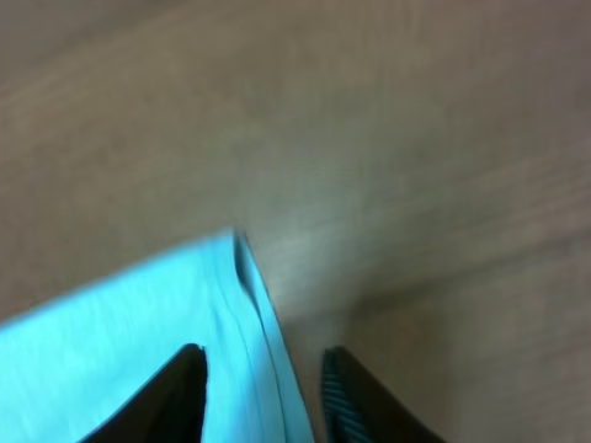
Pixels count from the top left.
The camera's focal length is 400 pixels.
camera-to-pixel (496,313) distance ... 16 centimetres
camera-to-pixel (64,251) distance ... 18 centimetres
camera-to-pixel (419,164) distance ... 17 centimetres
